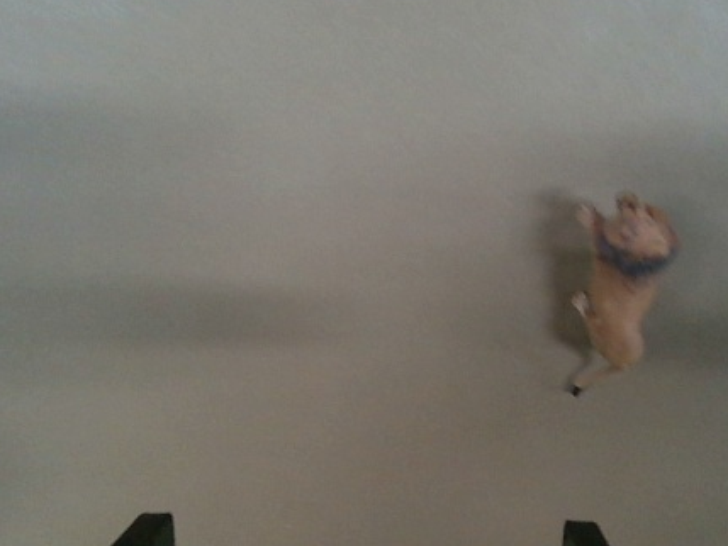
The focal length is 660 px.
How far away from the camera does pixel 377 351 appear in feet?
1.26

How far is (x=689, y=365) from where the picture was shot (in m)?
0.37

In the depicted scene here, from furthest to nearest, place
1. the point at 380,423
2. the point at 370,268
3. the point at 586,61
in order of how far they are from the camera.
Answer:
the point at 380,423
the point at 370,268
the point at 586,61

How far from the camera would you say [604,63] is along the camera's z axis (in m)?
0.33

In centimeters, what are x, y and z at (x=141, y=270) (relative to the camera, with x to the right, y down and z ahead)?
(-12.4, -0.1, 37.7)

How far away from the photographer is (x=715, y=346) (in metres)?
0.37

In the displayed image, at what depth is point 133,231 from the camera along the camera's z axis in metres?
0.37

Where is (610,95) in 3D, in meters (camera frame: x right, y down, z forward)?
(0.126, -0.091, 0.333)

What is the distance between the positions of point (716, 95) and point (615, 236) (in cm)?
10.3

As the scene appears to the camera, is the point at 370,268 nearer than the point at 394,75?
No

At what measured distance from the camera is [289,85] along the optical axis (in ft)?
1.12

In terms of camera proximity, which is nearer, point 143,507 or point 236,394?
point 236,394

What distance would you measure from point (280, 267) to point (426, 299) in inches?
3.29

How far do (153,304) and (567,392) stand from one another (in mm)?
247

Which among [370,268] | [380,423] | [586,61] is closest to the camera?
[586,61]

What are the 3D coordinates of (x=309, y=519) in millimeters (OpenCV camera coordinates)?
(-35, 160, 421)

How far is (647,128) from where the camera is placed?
0.34 meters

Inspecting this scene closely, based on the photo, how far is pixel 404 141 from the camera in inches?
13.65

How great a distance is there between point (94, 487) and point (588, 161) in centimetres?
35.9

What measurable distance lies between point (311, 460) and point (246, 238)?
0.475 feet

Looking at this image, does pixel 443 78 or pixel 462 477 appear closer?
pixel 443 78

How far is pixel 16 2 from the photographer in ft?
1.11

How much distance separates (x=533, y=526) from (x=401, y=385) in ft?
0.44
